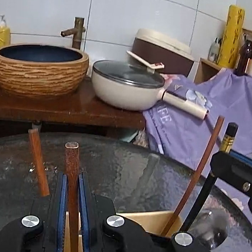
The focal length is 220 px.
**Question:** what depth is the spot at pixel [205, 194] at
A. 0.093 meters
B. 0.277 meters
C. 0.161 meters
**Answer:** C. 0.161 meters

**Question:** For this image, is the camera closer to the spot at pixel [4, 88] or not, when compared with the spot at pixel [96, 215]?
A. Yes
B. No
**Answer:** B. No

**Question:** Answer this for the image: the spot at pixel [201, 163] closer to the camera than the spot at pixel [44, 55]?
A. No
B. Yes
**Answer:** B. Yes

